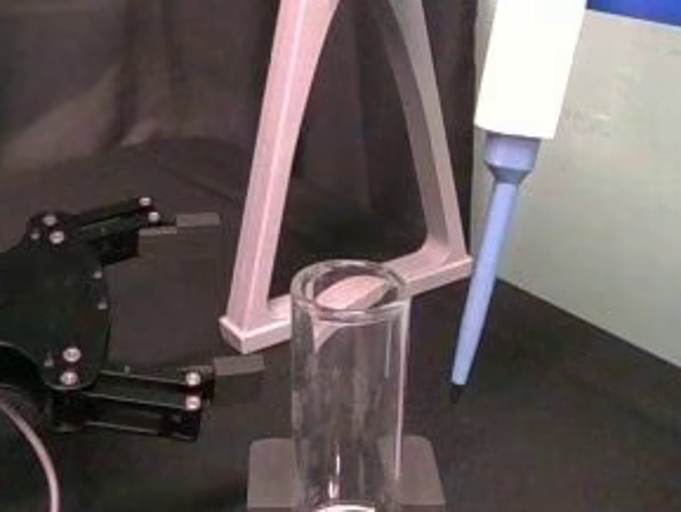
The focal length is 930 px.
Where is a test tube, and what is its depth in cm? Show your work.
Location: (356, 501)
Endpoints: (295, 457), (399, 457)
Span in the image = 399 − 295 = 104 px
True span ≈ 1.6 cm
Depth = focal length × true span / span in the image = 930 × 1.6 / 104 = 14.3 cm
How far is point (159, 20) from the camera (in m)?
0.80
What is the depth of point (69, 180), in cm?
75.7
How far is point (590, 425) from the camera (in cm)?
44.9
